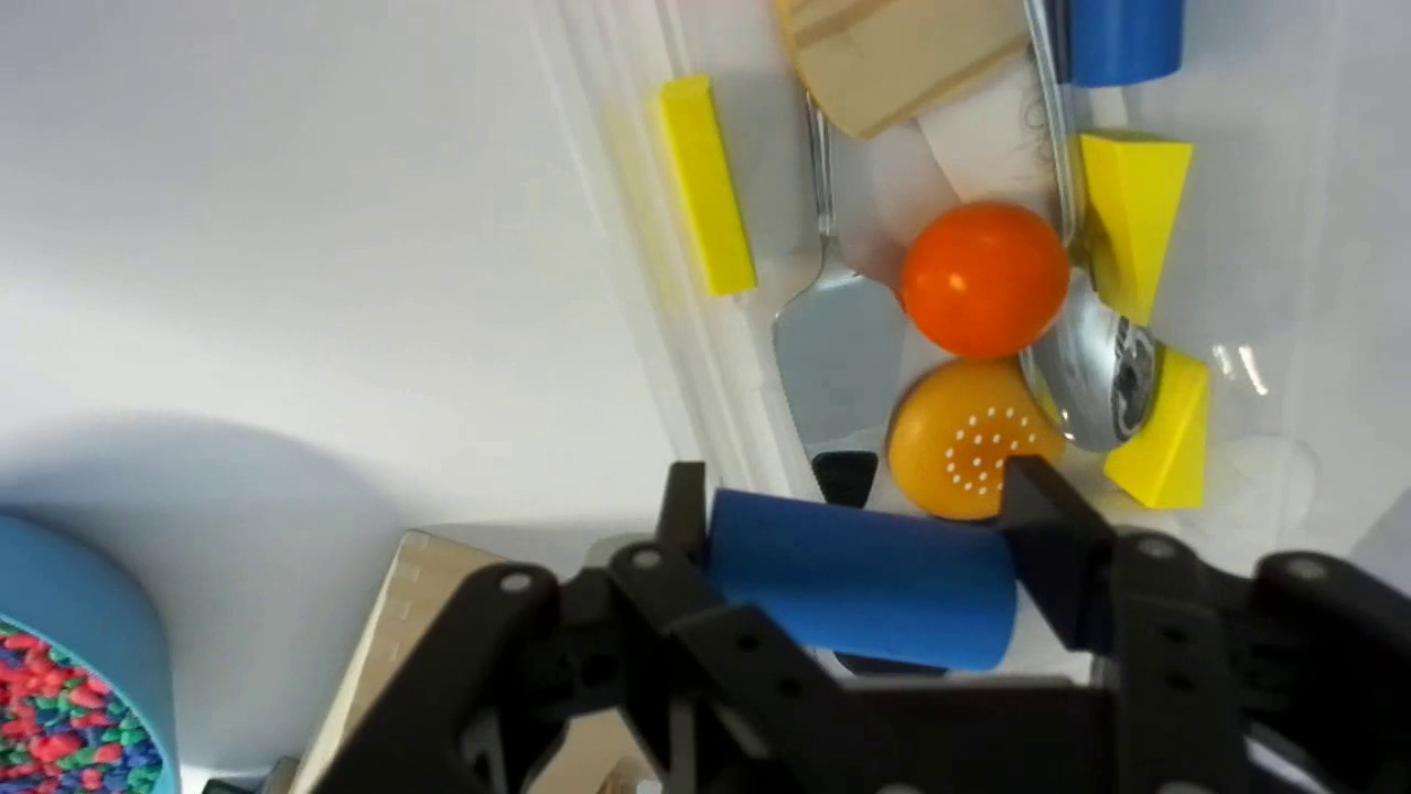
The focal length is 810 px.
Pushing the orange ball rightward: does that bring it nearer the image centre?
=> No.
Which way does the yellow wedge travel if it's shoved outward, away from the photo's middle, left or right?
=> Right.
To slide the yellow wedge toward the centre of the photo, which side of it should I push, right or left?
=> Right.
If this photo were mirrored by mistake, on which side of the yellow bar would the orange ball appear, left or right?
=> Left.
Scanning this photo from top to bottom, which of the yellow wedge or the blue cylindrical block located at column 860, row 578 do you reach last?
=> The blue cylindrical block.
